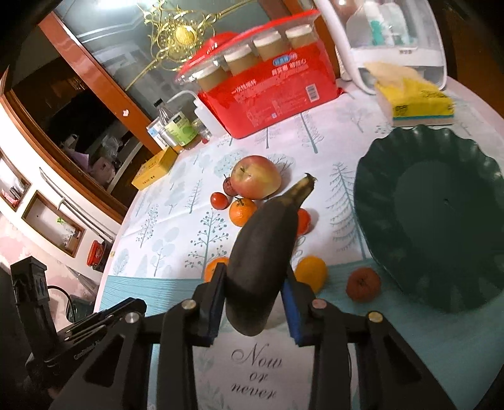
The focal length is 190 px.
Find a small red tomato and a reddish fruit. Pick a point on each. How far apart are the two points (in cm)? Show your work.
Small red tomato: pixel (303, 217), depth: about 20.5 cm
Reddish fruit: pixel (364, 284), depth: about 13.3 cm
Gap in the image plane: about 6.7 cm
Depth gap = 20.5 - 13.3 = 7.2 cm
Distance = sqrt(gap in the image plane^2 + depth gap^2) = sqrt(6.7^2 + 7.2^2) = 9.8 cm
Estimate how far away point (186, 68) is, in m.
0.29
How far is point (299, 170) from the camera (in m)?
0.28
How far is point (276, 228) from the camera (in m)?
0.09
